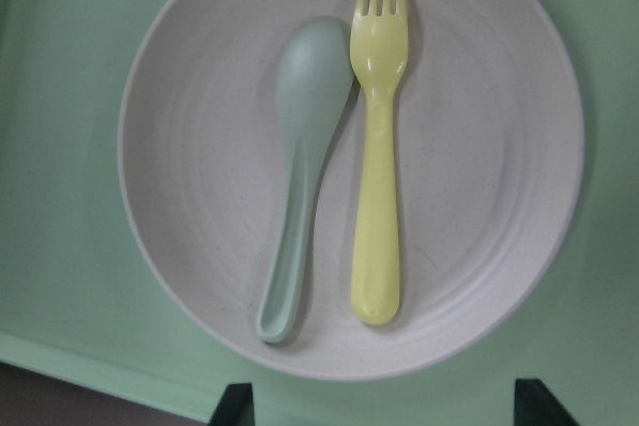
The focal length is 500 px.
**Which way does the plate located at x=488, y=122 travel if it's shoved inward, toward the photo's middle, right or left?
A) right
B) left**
B

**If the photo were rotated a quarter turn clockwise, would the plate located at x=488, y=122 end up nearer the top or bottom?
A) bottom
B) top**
A

